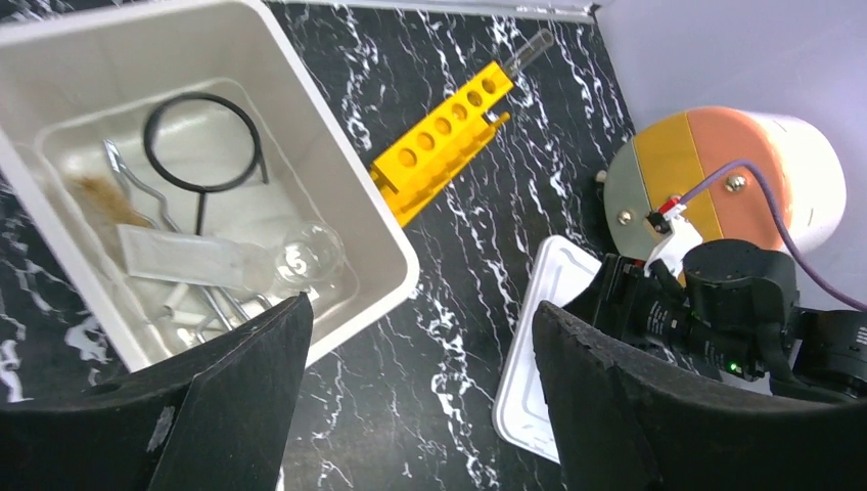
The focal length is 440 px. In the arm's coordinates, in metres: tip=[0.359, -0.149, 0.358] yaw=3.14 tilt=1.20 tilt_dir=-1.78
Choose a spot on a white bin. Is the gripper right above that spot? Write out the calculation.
White bin: pixel (94, 63)
Spot straight below the gripper: (264, 348)
Gap right in the picture: about -0.157 m
Gap up in the picture: about 0.200 m
Picture right, in the arm's axes = (cos(yaw), sin(yaw)) = (cos(3.14), sin(3.14)) = (-1.000, 0.002)
Picture up, in the arm's axes = (-sin(yaw), cos(yaw)) = (-0.002, -1.000)
Move = gap right * picture right + gap up * picture up = -0.157 * (-1.000, 0.002) + 0.200 * (-0.002, -1.000) = (0.157, -0.200) m
Target = tip + move = (0.359, -0.149) + (0.157, -0.200) = (0.516, -0.349) m
Length of the move = sqrt(0.157^2 + (-0.200)^2) = 0.254 m
Lined up (within 0.02 m)? 0.254 >= 0.02, so no
